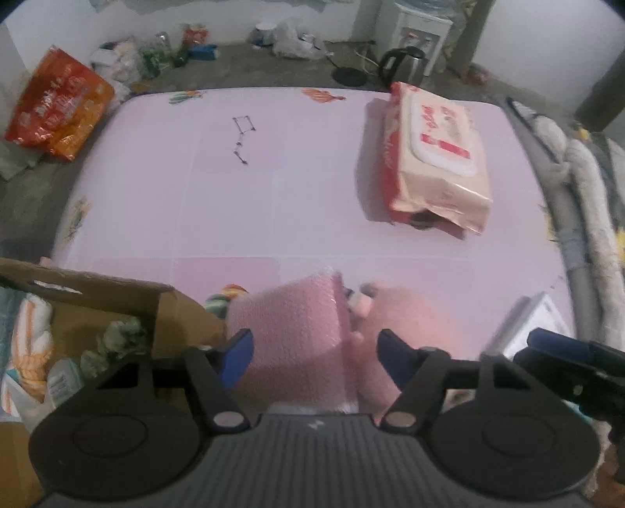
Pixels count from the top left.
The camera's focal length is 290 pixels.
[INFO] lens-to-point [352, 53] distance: 110.9 cm
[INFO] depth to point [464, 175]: 24.4 cm
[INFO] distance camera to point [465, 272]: 25.8 cm
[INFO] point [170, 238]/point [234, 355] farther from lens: point [170, 238]
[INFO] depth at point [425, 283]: 24.9 cm
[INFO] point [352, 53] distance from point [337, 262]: 132.6 cm
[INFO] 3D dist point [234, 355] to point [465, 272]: 23.2 cm
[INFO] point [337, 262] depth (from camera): 25.0 cm
